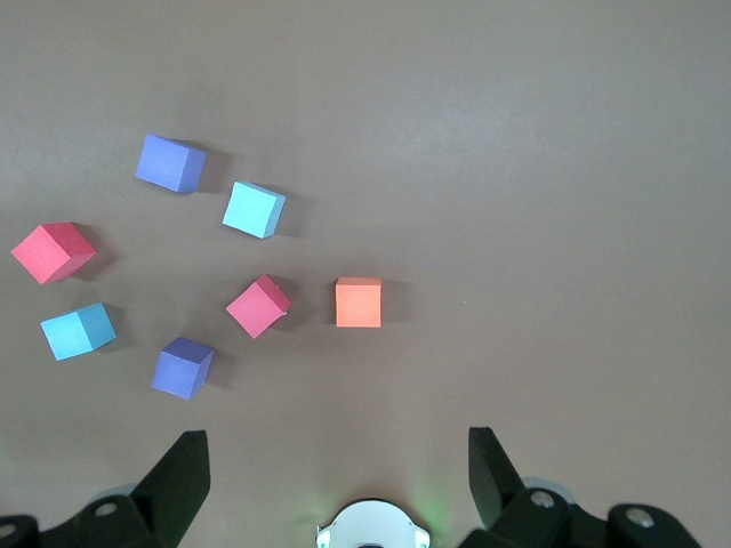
Ignore everything else; how wide is the light blue block at pixel (255,206)?
A: 3.5 cm
B: 6.7 cm
C: 12.9 cm
D: 24.8 cm
B
Not the length, the width: how wide is the red-pink block at pixel (54,251)?
A: 6.0 cm
B: 8.4 cm
B
In this image, is the purple block at pixel (184,362) narrower than 5.5 cm?
A: No
B: Yes
A
